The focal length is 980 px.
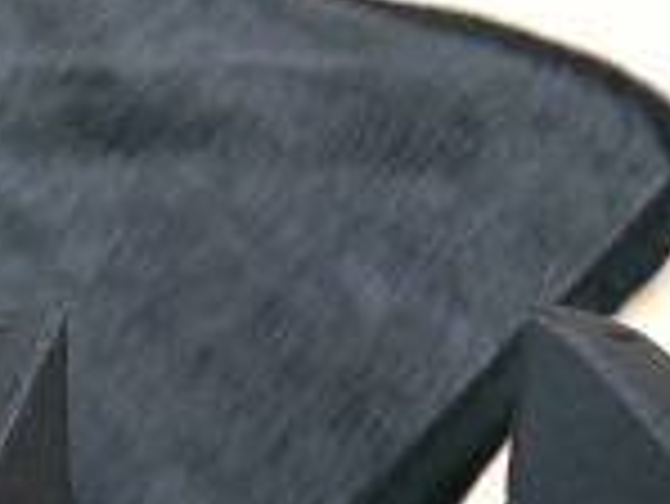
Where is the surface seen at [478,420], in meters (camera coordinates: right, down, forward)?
(0.024, 0.029, 0.172)

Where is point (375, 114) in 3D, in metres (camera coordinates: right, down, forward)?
(0.007, -0.028, 0.205)

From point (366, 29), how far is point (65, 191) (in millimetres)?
80

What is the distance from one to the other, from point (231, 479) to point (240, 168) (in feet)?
0.215

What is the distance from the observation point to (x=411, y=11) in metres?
0.232

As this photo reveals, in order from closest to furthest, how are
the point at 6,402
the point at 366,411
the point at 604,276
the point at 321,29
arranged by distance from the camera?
the point at 6,402 < the point at 366,411 < the point at 604,276 < the point at 321,29

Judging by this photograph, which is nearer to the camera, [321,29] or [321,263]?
[321,263]

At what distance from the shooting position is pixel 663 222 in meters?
0.199

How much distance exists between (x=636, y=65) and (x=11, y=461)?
0.664 feet

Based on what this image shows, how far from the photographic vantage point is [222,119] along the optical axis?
201mm

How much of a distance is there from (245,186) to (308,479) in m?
0.062

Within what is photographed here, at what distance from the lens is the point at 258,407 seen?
6.61 inches

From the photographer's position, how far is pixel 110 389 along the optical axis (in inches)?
6.54

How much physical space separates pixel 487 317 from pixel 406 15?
0.082 metres

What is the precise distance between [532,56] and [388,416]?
9.1cm

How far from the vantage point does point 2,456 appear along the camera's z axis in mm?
73

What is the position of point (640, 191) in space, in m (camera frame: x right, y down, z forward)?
(0.059, -0.011, 0.202)

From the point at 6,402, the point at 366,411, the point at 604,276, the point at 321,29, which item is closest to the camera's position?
the point at 6,402

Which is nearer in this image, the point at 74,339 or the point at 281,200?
the point at 74,339

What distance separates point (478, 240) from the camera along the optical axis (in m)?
0.193

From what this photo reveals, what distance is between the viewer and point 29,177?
191 mm

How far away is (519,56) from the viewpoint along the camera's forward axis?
0.218 meters

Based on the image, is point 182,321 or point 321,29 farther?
point 321,29
